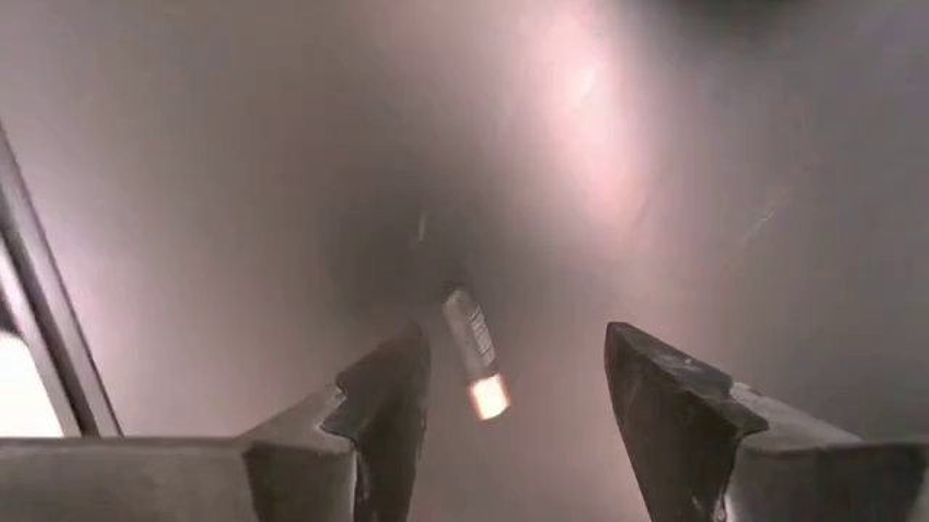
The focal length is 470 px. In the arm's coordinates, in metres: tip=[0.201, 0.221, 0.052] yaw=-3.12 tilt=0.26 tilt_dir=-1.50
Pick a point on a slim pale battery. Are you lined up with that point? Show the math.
Slim pale battery: pixel (462, 312)
Spot straight below the gripper: (501, 300)
Gap right in the image ≈ -0.014 m
Gap up in the image ≈ -0.004 m
Image right, in the arm's axes = (cos(yaw), sin(yaw)) = (cos(-3.12), sin(-3.12)) = (-1.000, -0.022)
Image up, in the arm's axes = (-sin(yaw), cos(yaw)) = (0.022, -1.000)
Move = gap right * image right + gap up * image up = -0.014 * (-1.000, -0.022) + (-0.004) * (0.022, -1.000) = (0.014, 0.004) m
New position = tip + move = (0.201, 0.221) + (0.014, 0.004) = (0.215, 0.225) m
Distance to move = sqrt(0.014^2 + 0.004^2) = 0.015 m
Lined up (within 0.02 m)? 0.015 < 0.02, so yes
